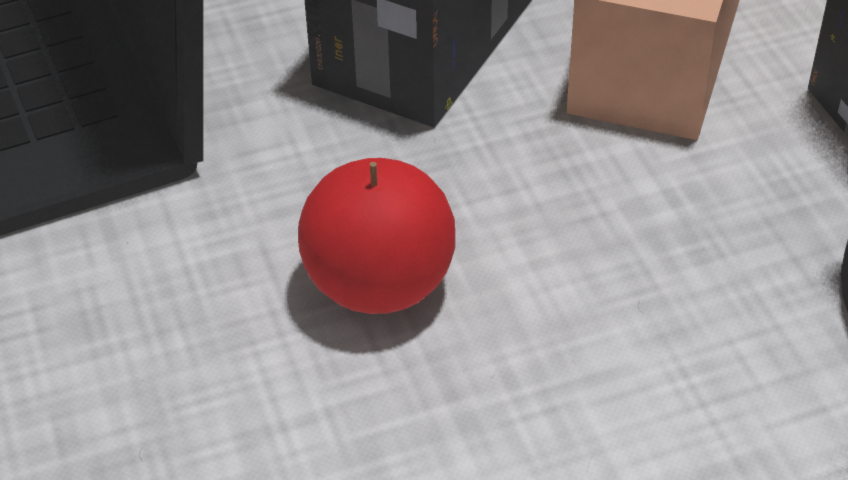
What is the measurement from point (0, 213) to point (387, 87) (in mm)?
168

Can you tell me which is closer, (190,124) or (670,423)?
(670,423)

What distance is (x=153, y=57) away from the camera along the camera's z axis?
65.7 centimetres

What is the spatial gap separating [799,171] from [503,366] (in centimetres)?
16.2

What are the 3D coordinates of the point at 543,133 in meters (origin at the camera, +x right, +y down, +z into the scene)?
(0.051, -0.045, 0.674)

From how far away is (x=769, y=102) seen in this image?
68.5cm

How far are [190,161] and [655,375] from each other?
8.28 inches

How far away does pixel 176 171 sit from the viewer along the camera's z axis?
0.65 meters

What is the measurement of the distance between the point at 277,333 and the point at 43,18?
20.9 cm

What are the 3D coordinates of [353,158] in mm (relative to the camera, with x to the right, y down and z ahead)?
(-30, -34, 665)

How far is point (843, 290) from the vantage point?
603 mm

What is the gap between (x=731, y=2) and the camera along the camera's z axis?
2.238 ft

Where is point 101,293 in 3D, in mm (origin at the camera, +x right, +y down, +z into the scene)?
(-126, 21, 616)

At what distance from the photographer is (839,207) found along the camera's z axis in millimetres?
641

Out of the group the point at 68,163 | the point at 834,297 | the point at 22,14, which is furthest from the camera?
the point at 22,14

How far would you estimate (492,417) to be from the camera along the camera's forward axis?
1.878 ft

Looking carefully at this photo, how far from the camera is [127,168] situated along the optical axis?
646 millimetres

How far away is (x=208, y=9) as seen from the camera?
73.4 cm

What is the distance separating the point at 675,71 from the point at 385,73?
0.12m

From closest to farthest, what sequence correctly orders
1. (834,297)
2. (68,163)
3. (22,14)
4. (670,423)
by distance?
(670,423) → (834,297) → (68,163) → (22,14)

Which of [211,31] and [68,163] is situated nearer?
[68,163]

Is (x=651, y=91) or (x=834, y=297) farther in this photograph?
(x=651, y=91)
